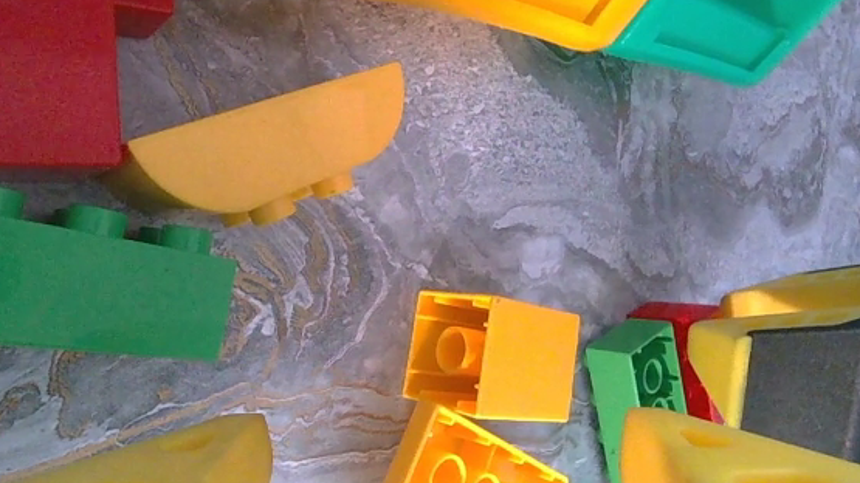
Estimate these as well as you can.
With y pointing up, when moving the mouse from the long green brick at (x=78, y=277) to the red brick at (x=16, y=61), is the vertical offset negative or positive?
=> positive
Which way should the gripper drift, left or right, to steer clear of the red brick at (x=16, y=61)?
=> right
